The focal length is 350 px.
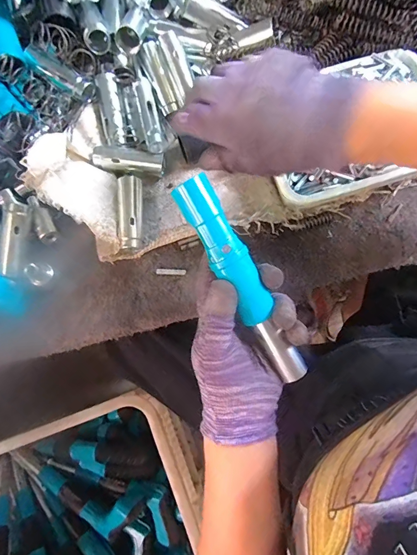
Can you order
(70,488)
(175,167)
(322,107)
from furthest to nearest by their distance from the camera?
(70,488)
(175,167)
(322,107)

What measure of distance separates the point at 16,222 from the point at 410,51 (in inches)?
16.10

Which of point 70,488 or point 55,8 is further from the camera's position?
point 70,488

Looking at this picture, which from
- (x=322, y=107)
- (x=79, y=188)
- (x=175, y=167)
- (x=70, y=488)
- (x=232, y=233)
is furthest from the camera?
(x=70, y=488)

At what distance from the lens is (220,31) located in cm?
35.3

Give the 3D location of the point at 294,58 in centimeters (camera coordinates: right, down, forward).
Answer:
(6.0, -15.4, 24.4)

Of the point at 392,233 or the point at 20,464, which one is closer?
the point at 392,233

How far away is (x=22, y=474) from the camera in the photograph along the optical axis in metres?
0.735

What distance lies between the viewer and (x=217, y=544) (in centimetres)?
26.6

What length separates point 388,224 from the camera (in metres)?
0.347

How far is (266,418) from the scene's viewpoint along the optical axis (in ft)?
0.912

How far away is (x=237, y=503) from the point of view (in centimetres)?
26.6

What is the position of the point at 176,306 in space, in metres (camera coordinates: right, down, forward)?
(-0.031, 0.029, 0.339)

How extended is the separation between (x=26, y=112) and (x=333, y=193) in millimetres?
297

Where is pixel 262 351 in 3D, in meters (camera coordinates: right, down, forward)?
(0.044, 0.061, 0.282)

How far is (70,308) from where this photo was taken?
34.1 centimetres

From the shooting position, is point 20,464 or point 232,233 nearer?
point 232,233

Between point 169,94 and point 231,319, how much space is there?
0.820 feet

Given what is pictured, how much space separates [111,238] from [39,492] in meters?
0.678

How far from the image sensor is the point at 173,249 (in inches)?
13.59

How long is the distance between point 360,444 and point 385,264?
0.189m

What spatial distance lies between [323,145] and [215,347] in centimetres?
16.0

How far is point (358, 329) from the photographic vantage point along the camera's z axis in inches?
18.80
